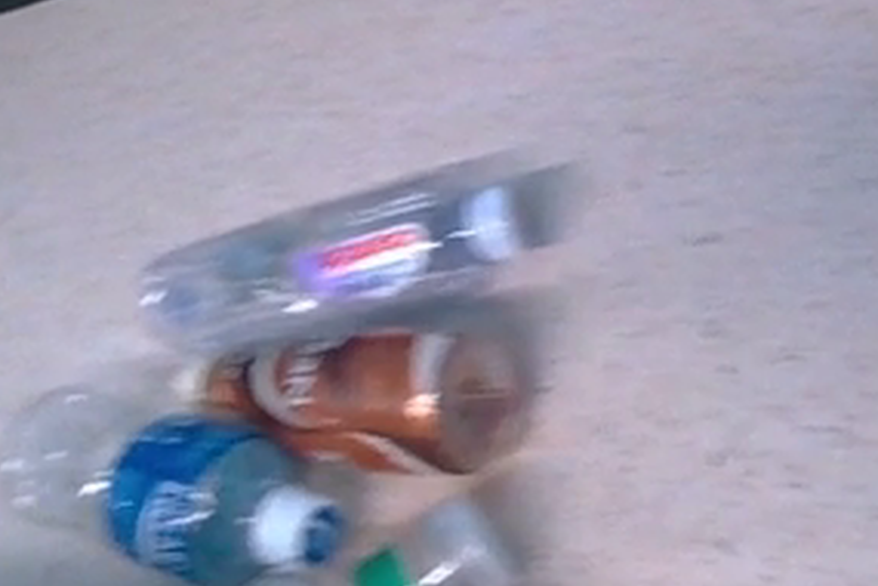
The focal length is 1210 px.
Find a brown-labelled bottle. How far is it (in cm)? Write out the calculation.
Location: (380, 399)
Endpoints: (354, 337), (354, 464)
Span in pixels = 464 - 337 = 127 px
Real span ~ 5.0 cm
Distance = focal length * real span / span in pixels = 1210 * 5.0 / 127 = 47.6 cm
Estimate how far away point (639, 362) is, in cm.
48.7
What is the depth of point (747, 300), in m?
0.482
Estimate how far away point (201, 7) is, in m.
0.760
